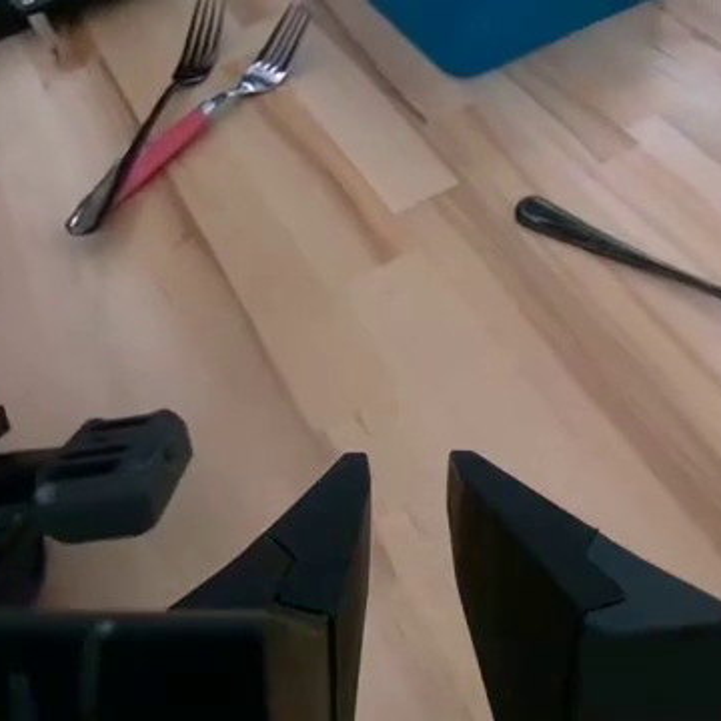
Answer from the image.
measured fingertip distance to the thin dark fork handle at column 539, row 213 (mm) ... 255
